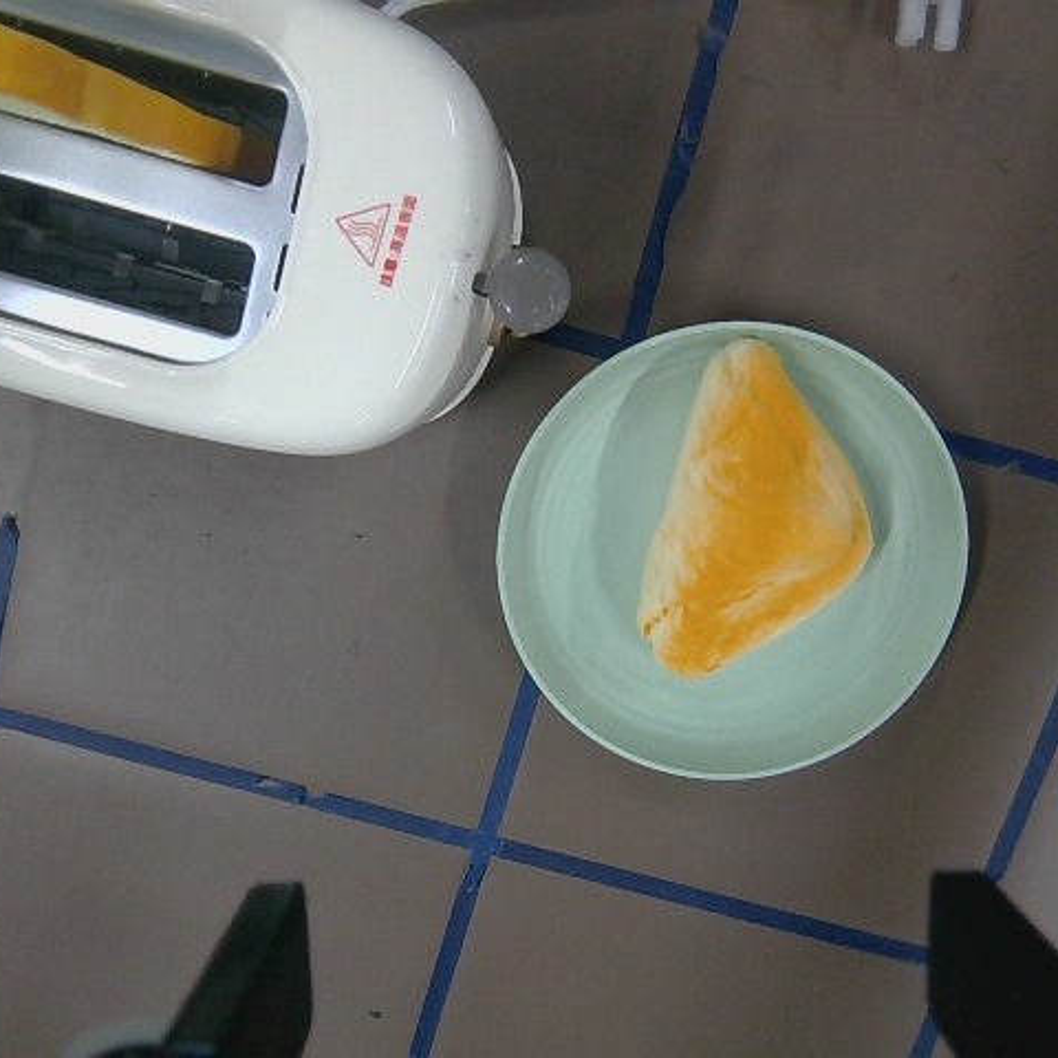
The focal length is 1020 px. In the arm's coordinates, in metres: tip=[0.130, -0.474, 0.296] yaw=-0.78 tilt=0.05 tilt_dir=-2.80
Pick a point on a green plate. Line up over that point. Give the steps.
Green plate: at (587, 490)
Going straight down, the gripper lands at: (580, 567)
Error right in the image ≈ 0.003 m
Error up in the image ≈ 0.034 m
Image right, in the arm's axes = (cos(yaw), sin(yaw)) = (cos(-0.78), sin(-0.78)) = (0.711, -0.703)
Image up, in the arm's axes = (-sin(yaw), cos(yaw)) = (0.703, 0.711)
Move = error right × image right + error up × image up = 0.003 × (0.711, -0.703) + 0.034 × (0.703, 0.711) = (0.026, 0.022) m
Goal = tip + move = (0.130, -0.474) + (0.026, 0.022) = (0.156, -0.452) m
Distance to move = √(0.026² + 0.022²) = 0.034 m
Lined up before moving (within 0.02 m)? 0.034 ≥ 0.02, so no
